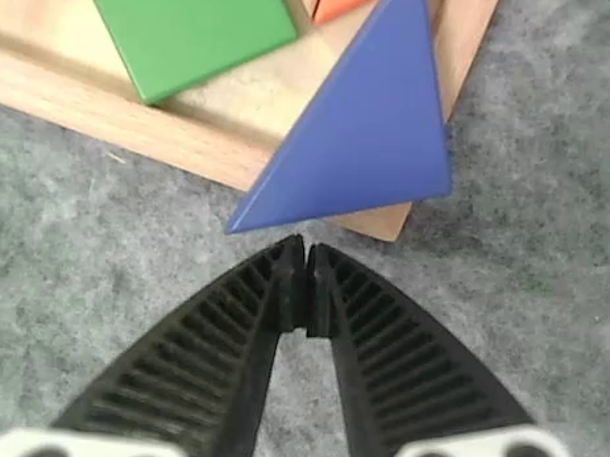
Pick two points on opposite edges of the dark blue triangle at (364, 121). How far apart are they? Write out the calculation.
Actual span ~ 3.2 cm
Endpoints: (318, 90), (450, 179)
Apparent span = sqrt((450 - 318)**2 + (179 - 90)**2) = 159 px
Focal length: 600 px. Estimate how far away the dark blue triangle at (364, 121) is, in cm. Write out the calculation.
Depth = focal length * actual span / apparent span = 600 * 3.2 / 159 = 12.1 cm
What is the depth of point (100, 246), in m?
0.142
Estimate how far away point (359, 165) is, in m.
0.119
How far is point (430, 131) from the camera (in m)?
0.119
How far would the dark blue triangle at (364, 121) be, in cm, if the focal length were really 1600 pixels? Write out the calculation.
Depth = focal length * actual span / apparent span = 1600 * 3.2 / 159 = 32.2 cm
